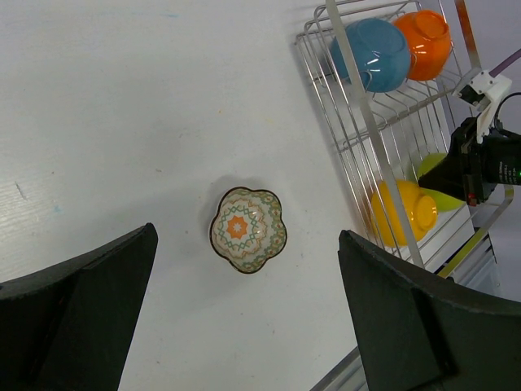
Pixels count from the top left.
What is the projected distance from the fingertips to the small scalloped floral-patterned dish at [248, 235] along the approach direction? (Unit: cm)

13.4 centimetres

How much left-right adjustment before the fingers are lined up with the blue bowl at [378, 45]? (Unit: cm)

right by 15.7 centimetres

